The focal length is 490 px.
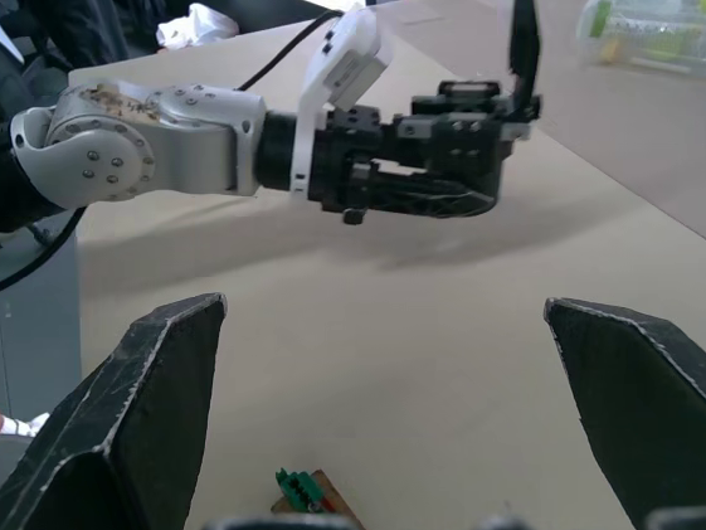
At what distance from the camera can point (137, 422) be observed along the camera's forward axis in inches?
2.46

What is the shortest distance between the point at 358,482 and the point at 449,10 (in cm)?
62.9

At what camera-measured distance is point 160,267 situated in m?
0.33

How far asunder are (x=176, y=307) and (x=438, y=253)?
24.5cm

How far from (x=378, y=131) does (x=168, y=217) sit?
7.40 inches

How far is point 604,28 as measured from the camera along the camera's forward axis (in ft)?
1.58

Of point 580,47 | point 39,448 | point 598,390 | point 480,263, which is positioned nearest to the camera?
point 39,448

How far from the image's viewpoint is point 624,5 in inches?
18.75

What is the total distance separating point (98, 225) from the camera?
0.37 metres

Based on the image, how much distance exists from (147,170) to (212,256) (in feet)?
0.27

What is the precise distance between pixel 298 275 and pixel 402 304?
0.229ft

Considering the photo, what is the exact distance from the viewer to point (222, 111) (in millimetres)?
268

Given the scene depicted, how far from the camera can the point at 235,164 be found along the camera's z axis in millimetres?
283

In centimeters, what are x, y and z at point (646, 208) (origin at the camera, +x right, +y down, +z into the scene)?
(20.4, -3.9, 33.8)

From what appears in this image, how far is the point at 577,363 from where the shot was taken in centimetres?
9.2

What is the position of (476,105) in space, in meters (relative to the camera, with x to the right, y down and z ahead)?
(0.068, -0.088, 0.270)

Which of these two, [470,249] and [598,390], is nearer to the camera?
[598,390]

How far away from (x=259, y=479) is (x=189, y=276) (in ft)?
0.48

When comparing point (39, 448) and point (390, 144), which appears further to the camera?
point (390, 144)

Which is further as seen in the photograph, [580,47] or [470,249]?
[580,47]

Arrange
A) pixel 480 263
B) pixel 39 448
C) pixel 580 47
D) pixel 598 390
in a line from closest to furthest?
pixel 39 448, pixel 598 390, pixel 480 263, pixel 580 47

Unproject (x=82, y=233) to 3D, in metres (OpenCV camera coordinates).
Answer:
(-0.199, -0.023, 0.361)

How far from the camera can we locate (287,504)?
0.693 ft
